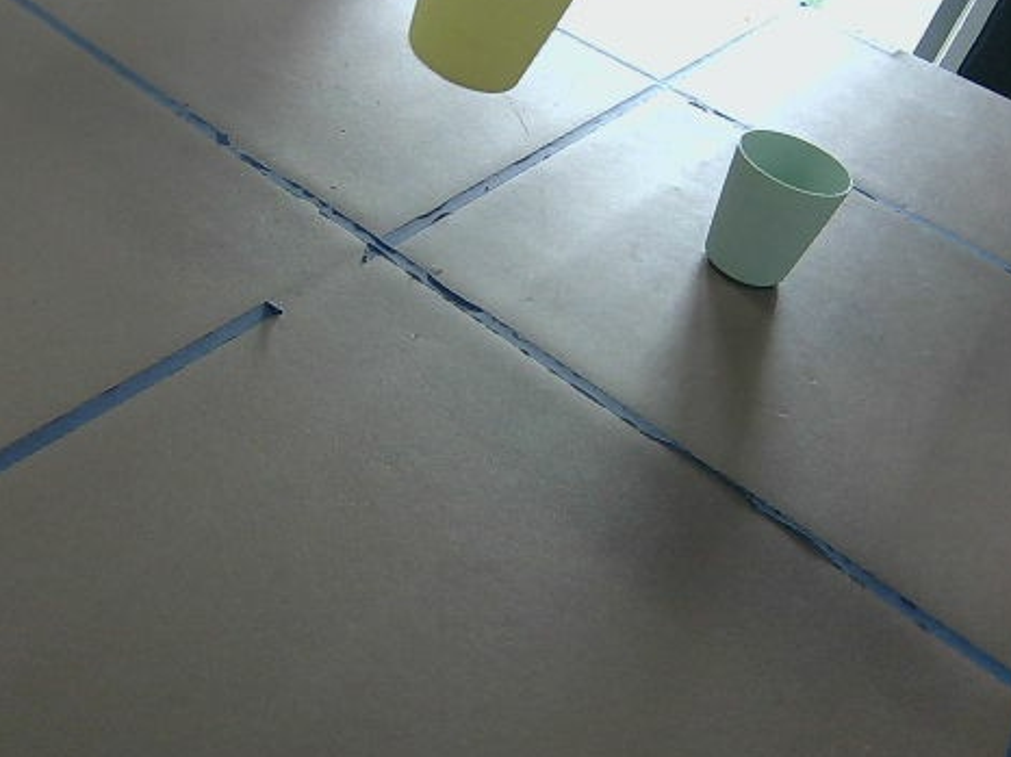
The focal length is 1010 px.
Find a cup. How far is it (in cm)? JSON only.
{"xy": [784, 189], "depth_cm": 61.6}
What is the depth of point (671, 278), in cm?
65.1
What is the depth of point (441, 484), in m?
0.468
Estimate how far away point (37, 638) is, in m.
0.364
